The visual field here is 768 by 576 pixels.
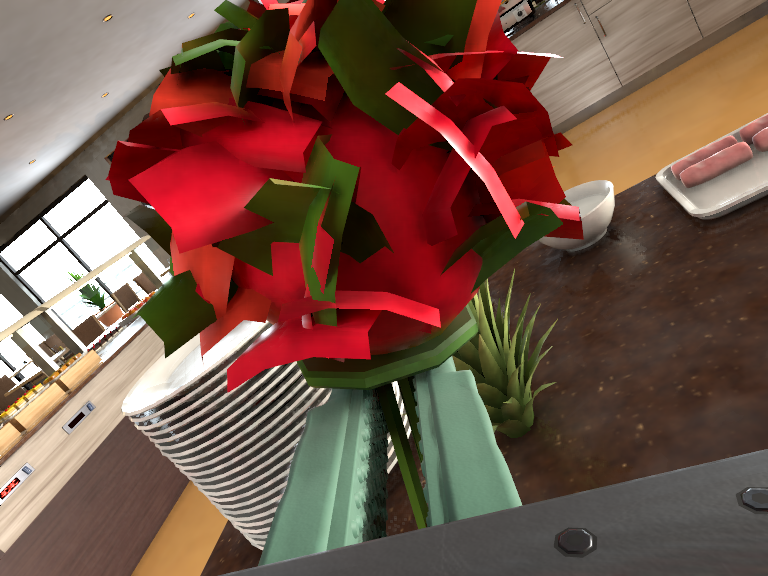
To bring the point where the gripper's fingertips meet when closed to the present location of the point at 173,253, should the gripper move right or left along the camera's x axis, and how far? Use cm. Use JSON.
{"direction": "left", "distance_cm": 5.9}

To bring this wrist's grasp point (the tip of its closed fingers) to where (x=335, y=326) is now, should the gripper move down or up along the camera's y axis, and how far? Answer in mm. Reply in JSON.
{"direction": "up", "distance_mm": 22}

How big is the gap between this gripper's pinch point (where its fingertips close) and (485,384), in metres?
0.261

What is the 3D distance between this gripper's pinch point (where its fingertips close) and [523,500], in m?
0.295

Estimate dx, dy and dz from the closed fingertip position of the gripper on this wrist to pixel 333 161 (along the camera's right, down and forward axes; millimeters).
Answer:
(-14, -52, -86)

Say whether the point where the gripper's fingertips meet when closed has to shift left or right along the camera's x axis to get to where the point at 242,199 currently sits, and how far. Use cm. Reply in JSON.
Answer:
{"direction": "left", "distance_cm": 3.2}

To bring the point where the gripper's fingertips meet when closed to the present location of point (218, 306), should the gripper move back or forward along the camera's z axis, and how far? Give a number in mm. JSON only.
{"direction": "back", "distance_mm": 54}

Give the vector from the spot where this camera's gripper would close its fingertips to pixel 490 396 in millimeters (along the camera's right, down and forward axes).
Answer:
(82, 59, 264)

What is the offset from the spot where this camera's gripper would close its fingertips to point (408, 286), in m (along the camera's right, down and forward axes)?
(0.001, -0.030, -0.060)

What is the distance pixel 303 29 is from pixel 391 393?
10.2 centimetres

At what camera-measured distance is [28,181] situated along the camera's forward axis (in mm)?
8405

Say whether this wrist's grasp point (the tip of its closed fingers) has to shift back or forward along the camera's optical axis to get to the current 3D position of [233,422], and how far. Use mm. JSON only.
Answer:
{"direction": "forward", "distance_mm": 300}

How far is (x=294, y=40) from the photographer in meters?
0.104

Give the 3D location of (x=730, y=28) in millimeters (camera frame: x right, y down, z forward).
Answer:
(2515, -1884, 3988)

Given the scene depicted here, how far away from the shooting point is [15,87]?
501.7cm

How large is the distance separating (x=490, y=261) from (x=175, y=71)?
0.084 m

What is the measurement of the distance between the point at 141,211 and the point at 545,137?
9.5cm

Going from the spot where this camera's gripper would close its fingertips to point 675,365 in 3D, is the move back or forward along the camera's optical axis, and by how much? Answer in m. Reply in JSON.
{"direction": "forward", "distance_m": 0.263}

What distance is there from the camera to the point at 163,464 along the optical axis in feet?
9.978

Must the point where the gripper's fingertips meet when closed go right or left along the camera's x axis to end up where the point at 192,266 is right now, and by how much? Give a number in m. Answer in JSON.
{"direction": "left", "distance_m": 0.051}
